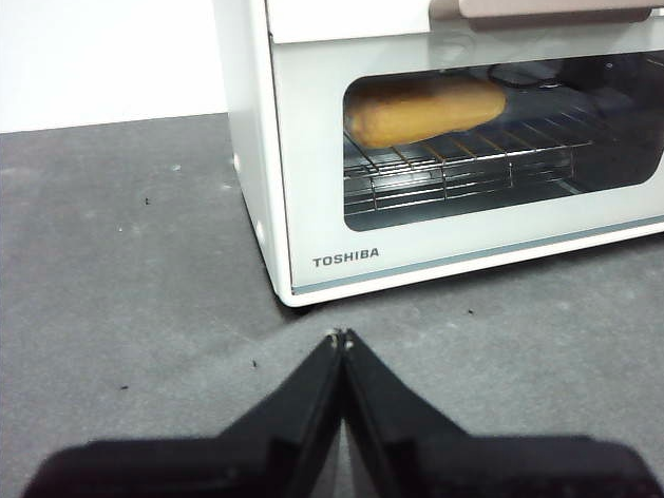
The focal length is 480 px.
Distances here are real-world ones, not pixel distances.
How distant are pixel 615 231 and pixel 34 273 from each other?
0.432 meters

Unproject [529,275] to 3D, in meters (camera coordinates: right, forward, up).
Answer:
(0.147, 0.356, -0.020)

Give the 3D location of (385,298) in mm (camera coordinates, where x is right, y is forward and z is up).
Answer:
(38, 338, -35)

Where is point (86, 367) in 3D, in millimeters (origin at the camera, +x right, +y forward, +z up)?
(-146, 289, -71)

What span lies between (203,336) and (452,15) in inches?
9.11

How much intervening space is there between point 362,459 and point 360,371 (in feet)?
0.056

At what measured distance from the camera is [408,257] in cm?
30.7

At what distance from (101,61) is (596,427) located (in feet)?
2.201

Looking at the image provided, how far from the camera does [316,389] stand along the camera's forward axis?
94 millimetres

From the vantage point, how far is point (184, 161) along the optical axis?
0.546 meters

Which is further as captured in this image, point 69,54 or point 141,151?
point 69,54

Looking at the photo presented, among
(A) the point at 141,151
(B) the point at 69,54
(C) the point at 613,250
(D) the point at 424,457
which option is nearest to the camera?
(D) the point at 424,457

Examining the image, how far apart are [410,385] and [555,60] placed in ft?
0.649

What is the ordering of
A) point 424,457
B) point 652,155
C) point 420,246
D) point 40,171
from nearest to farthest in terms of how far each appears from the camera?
point 424,457 → point 420,246 → point 652,155 → point 40,171

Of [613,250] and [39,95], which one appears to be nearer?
[613,250]

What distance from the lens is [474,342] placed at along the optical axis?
11.80 inches

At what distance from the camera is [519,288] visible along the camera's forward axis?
34.4cm

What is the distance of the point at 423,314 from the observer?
12.68 inches

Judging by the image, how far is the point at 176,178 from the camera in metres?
0.508

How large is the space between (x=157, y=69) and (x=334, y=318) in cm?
49.6

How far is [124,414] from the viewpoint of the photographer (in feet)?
0.857

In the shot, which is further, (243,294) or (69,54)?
(69,54)

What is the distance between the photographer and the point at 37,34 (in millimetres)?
599
